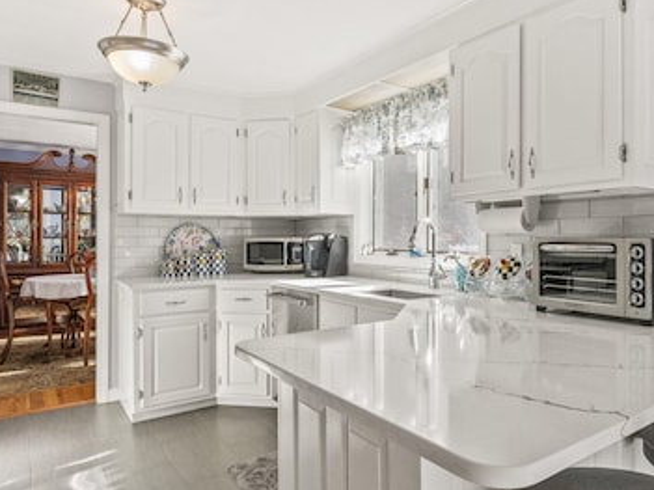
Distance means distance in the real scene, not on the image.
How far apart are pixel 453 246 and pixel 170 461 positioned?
1.96 m

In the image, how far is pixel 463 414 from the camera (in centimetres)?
83

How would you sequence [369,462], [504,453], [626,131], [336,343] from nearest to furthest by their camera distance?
[504,453] < [369,462] < [336,343] < [626,131]

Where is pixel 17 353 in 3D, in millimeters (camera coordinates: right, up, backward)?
(-3047, -1085, -5733)

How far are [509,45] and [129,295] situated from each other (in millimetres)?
2795

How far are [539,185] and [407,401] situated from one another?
1.38 meters

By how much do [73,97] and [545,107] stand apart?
3.28 m

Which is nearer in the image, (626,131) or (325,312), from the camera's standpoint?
(626,131)

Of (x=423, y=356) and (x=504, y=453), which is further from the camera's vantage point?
(x=423, y=356)

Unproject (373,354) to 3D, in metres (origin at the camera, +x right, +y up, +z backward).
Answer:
(0.12, -0.27, -1.26)

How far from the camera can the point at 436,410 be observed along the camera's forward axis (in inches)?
33.8

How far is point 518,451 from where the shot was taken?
2.26 ft

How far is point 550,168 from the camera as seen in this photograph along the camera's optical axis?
1.93 m

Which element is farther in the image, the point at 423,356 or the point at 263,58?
the point at 263,58

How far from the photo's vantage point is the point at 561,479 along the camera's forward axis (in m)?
0.99

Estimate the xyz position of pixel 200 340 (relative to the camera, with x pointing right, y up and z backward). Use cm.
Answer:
(-83, -65, -370)

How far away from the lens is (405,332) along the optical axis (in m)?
1.54

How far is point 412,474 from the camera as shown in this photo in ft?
3.12

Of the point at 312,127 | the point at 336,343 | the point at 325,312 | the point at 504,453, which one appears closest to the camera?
the point at 504,453

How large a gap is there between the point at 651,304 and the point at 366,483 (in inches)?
44.7

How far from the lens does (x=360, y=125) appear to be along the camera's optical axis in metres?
3.55

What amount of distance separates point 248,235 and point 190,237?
0.48 metres

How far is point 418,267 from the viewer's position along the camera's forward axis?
327 cm
